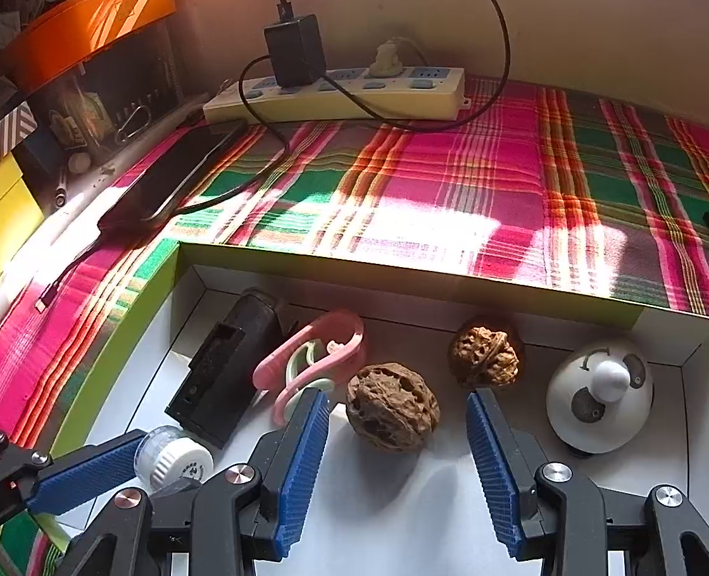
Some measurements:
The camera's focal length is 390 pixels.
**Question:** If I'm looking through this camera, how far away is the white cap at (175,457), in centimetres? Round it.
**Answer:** 11 cm

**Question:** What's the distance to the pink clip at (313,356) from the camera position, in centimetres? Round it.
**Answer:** 15 cm

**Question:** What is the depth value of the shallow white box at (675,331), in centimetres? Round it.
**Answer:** 11 cm

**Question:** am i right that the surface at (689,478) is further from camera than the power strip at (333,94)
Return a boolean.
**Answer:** false

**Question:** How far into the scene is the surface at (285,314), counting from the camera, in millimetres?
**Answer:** 162 mm

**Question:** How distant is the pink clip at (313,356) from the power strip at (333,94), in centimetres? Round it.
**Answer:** 25 cm

